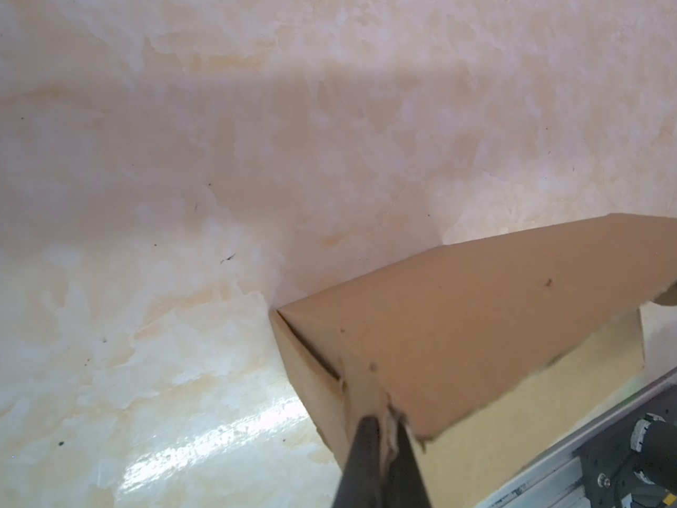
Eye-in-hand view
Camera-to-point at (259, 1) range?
9.8in

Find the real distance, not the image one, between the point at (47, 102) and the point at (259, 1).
5.6in

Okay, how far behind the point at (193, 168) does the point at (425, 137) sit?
2.2in

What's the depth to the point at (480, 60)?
12.3in

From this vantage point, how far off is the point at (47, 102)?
8.4in

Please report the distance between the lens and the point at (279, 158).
10.0in

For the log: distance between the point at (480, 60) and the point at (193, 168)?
10.5in

